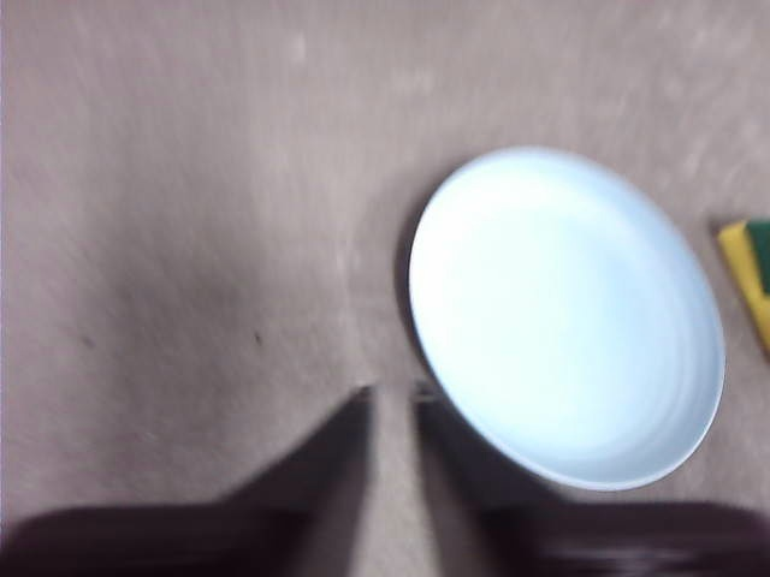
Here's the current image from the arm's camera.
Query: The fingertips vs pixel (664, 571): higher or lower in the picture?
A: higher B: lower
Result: A
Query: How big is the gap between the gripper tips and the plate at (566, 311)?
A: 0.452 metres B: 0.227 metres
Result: B
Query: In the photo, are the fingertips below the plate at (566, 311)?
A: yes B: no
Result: A
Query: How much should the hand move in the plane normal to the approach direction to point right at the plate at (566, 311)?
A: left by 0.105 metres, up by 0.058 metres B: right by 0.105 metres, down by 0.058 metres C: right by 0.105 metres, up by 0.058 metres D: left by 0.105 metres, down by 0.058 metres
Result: B
